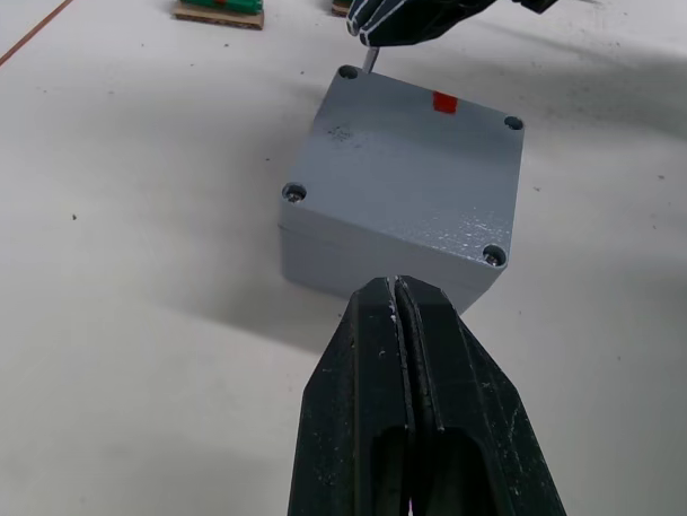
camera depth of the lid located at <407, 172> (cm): 15.0
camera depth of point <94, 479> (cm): 14.5
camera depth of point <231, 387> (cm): 16.2
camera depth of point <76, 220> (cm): 18.4
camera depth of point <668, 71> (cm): 29.6
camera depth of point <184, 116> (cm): 21.6
